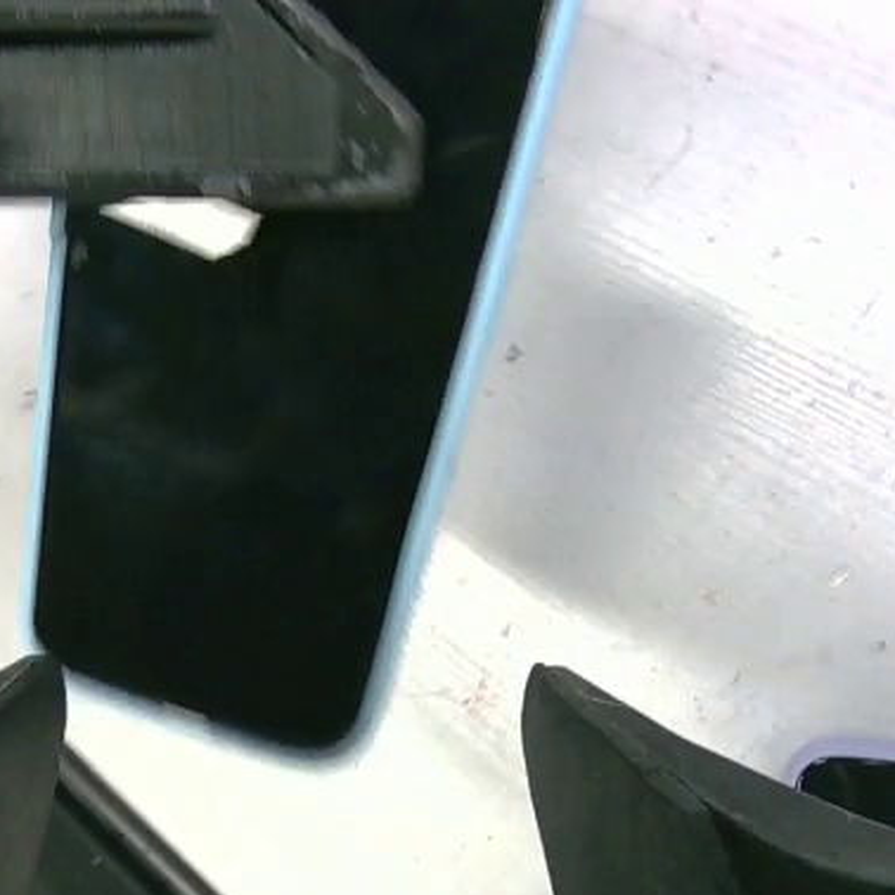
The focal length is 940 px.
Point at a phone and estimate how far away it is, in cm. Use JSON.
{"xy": [256, 408], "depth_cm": 15.5}
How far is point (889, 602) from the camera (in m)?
0.24
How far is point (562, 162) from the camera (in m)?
0.28
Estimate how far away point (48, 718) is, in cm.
13.7
